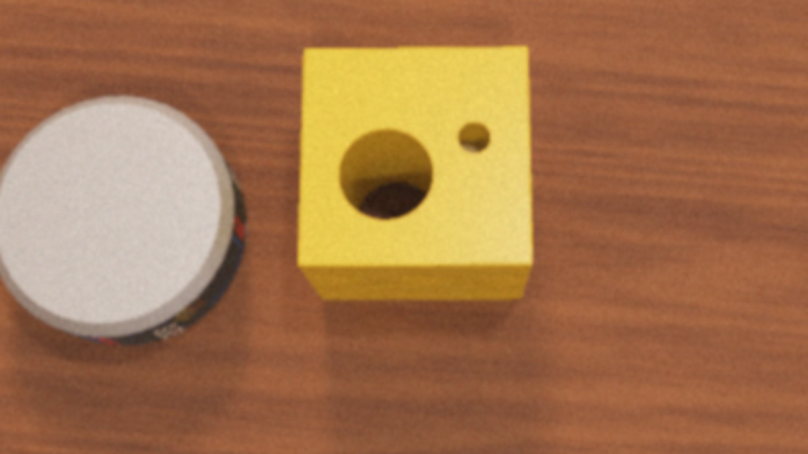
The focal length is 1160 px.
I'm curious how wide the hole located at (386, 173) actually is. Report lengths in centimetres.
3.0

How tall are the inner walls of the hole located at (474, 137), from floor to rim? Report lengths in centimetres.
1.8

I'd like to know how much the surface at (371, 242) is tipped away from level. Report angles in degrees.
0

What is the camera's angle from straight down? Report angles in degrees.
13

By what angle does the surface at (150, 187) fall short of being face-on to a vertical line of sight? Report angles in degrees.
0

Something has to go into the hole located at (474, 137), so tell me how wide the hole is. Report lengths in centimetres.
1.1

